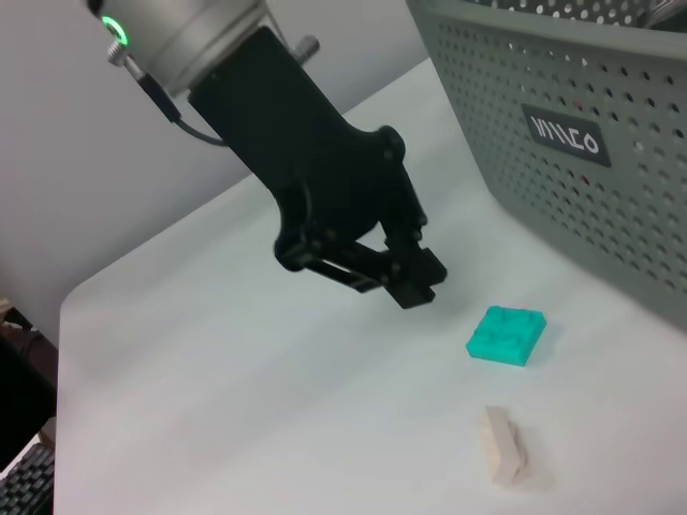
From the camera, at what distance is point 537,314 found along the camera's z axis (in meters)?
0.35

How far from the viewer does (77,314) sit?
0.64 m

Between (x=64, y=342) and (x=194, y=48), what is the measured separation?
1.365 feet

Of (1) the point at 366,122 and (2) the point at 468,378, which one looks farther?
(1) the point at 366,122

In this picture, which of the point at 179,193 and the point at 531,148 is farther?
the point at 179,193

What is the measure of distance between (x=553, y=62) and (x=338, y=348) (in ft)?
0.74

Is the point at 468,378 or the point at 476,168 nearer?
the point at 468,378

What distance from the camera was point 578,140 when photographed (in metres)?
0.28

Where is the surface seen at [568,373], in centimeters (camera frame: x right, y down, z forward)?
(10.7, 5.6, 32.1)

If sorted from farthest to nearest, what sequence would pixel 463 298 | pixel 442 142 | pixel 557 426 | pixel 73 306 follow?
pixel 73 306 > pixel 442 142 > pixel 463 298 > pixel 557 426

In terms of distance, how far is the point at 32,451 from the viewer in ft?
2.72

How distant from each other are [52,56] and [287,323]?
0.36 m

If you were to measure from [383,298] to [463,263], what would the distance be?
0.188ft

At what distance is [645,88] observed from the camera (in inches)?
8.78

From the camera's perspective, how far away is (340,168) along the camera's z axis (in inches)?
11.76

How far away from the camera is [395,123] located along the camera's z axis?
24.78 inches

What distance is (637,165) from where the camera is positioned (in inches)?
10.00

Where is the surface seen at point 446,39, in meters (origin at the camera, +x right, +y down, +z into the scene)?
(0.051, -0.118, 0.347)

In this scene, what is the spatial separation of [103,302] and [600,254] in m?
0.47

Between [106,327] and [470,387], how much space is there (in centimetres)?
37.4

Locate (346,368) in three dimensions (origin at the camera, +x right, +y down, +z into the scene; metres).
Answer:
(-0.003, 0.066, 0.398)

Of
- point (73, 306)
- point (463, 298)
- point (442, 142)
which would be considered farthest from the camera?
point (73, 306)

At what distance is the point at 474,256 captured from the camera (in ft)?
1.38
